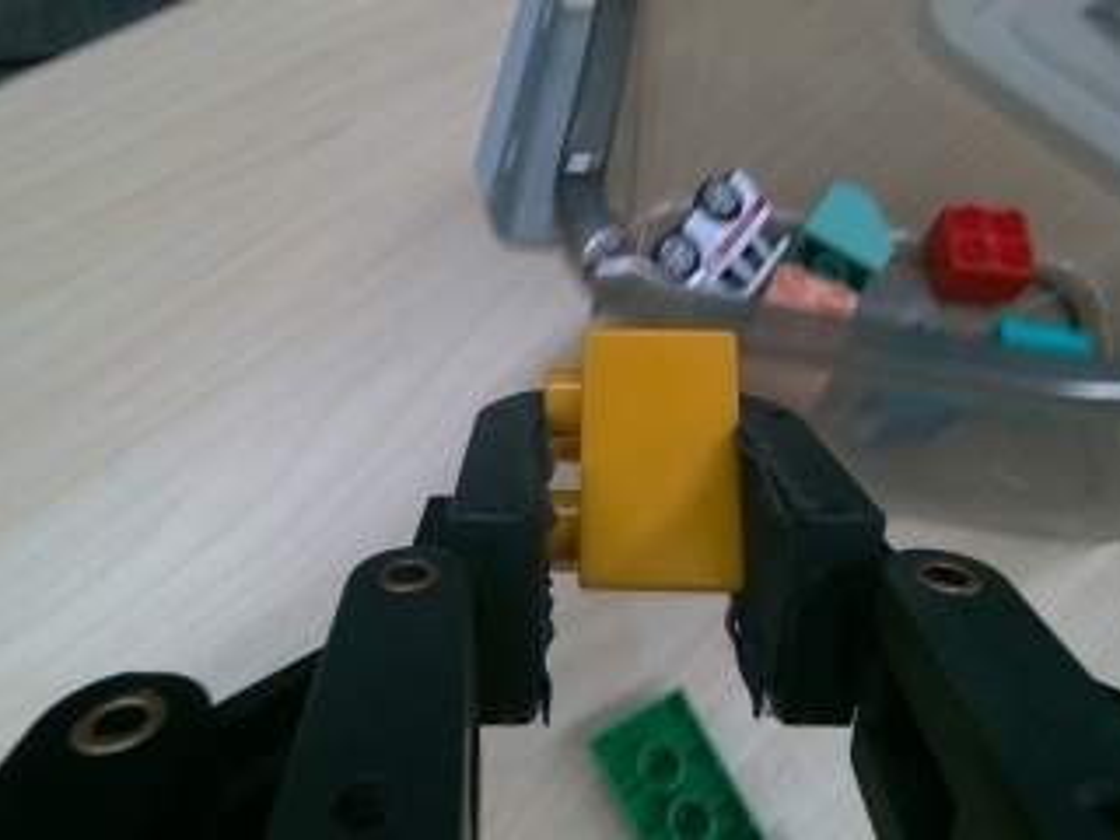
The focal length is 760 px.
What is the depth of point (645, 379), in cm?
9.3
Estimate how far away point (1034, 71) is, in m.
0.358
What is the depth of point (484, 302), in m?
0.300
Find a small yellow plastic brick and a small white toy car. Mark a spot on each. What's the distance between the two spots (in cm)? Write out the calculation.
Small yellow plastic brick: at (663, 498), depth ≈ 9.1 cm
Small white toy car: at (719, 253), depth ≈ 26.2 cm
Offset in the image plane ≈ 7.9 cm
Depth offset = 26.2 - 9.1 = 17.1 cm
Total distance = sqrt(offset in the image plane^2 + depth offset^2) = sqrt(7.9^2 + 17.1^2) = 18.8 cm
